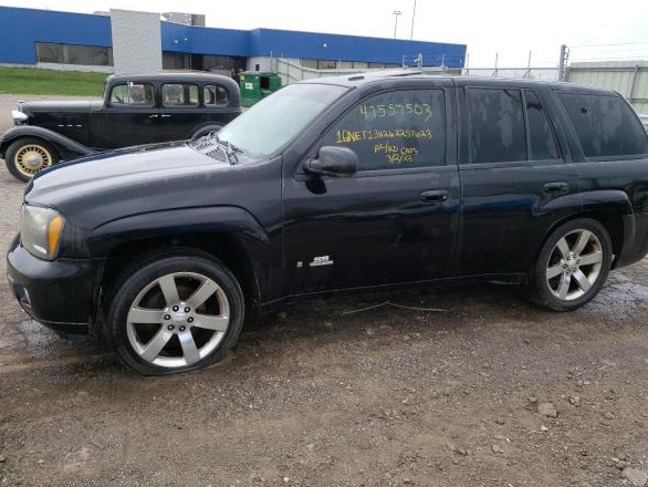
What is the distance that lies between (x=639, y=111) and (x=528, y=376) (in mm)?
17110

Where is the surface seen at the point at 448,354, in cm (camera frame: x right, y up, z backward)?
(84, -75, -379)

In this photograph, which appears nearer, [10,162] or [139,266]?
[139,266]

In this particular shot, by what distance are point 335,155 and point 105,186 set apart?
1.33 meters

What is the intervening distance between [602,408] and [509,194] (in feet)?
5.09

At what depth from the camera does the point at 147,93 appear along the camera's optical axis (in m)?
9.84

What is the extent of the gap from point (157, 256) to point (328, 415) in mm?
1324

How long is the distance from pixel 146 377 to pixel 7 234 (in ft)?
12.4

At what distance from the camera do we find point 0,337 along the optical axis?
388 centimetres

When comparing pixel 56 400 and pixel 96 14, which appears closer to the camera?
pixel 56 400

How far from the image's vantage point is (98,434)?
289cm

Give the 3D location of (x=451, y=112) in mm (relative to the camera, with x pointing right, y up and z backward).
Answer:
(891, 913, -3917)

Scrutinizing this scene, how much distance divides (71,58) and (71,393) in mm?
50592

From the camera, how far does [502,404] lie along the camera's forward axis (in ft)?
10.6

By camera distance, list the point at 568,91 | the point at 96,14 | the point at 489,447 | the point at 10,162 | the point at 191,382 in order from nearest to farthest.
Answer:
the point at 489,447
the point at 191,382
the point at 568,91
the point at 10,162
the point at 96,14

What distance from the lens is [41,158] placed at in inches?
368

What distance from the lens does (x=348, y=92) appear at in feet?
12.2

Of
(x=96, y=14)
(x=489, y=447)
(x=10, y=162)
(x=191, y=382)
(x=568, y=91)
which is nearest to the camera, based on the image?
(x=489, y=447)

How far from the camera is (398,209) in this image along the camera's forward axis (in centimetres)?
372

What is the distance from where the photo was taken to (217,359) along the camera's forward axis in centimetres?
353

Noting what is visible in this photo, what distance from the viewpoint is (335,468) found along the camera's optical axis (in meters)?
2.68

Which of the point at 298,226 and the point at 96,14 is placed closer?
the point at 298,226

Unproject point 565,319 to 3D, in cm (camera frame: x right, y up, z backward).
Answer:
(191, -60, -442)
